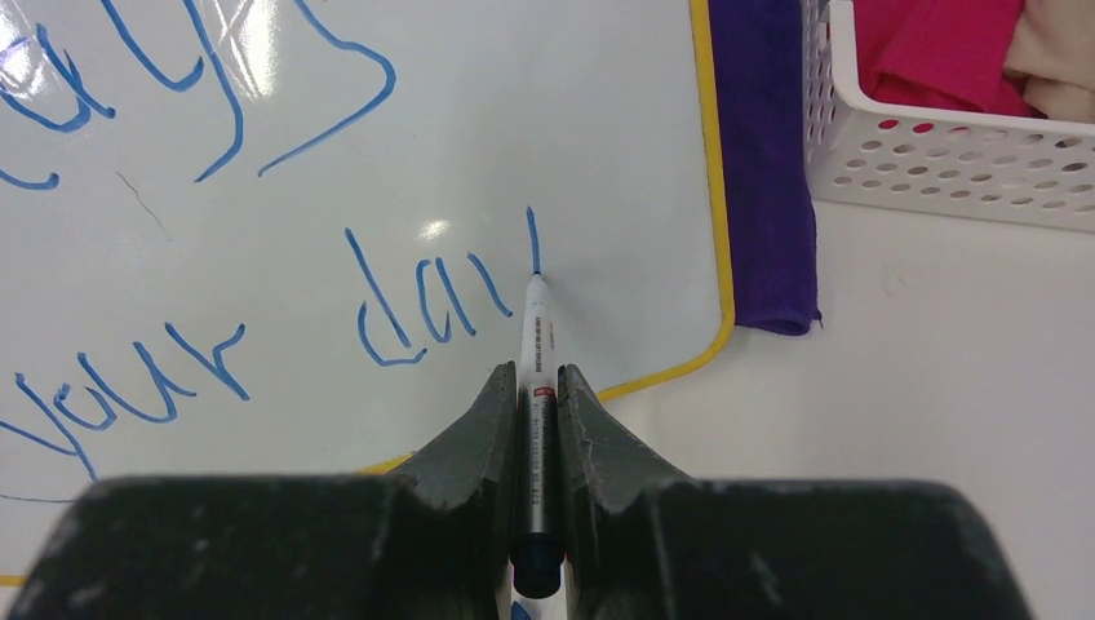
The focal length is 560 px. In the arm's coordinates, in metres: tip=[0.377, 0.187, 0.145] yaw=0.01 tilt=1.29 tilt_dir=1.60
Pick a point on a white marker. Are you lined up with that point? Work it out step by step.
White marker: at (536, 389)
Spot straight below the gripper: (538, 374)
Offset right in the image ≈ 0.001 m
Offset up in the image ≈ -0.008 m
Image right, in the arm's axes = (cos(yaw), sin(yaw)) = (cos(0.01), sin(0.01)) = (1.000, 0.010)
Image up, in the arm's axes = (-sin(yaw), cos(yaw)) = (-0.010, 1.000)
Move = offset right · image right + offset up · image up = 0.001 · (1.000, 0.010) + (-0.008) · (-0.010, 1.000) = (0.001, -0.008) m
Target = tip + move = (0.377, 0.187) + (0.001, -0.008) = (0.378, 0.179) m
Length of the move = √(0.001² + (-0.008)²) = 0.008 m
Lined up (within 0.02 m)? 0.008 < 0.02, so yes
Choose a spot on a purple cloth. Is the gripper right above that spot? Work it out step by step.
Purple cloth: at (763, 169)
Spot straight below the gripper: (538, 374)
Offset right in the image ≈ 0.117 m
Offset up in the image ≈ 0.152 m
Image right, in the arm's axes = (cos(yaw), sin(yaw)) = (cos(0.01), sin(0.01)) = (1.000, 0.010)
Image up, in the arm's axes = (-sin(yaw), cos(yaw)) = (-0.010, 1.000)
Move = offset right · image right + offset up · image up = 0.117 · (1.000, 0.010) + 0.152 · (-0.010, 1.000) = (0.115, 0.153) m
Target = tip + move = (0.377, 0.187) + (0.115, 0.153) = (0.492, 0.340) m
Length of the move = √(0.115² + 0.153²) = 0.191 m
Lined up (within 0.02 m)? 0.191 ≥ 0.02, so no
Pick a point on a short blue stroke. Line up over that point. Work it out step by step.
Short blue stroke: at (532, 238)
Spot straight below the gripper: (538, 374)
Offset right in the image ≈ -0.005 m
Offset up in the image ≈ 0.066 m
Image right, in the arm's axes = (cos(yaw), sin(yaw)) = (cos(0.01), sin(0.01)) = (1.000, 0.010)
Image up, in the arm's axes = (-sin(yaw), cos(yaw)) = (-0.010, 1.000)
Move = offset right · image right + offset up · image up = -0.005 · (1.000, 0.010) + 0.066 · (-0.010, 1.000) = (-0.006, 0.066) m
Target = tip + move = (0.377, 0.187) + (-0.006, 0.066) = (0.371, 0.253) m
Length of the move = √((-0.006)² + 0.066²) = 0.066 m
Lined up to begin with (within 0.02 m)? 0.066 ≥ 0.02, so no
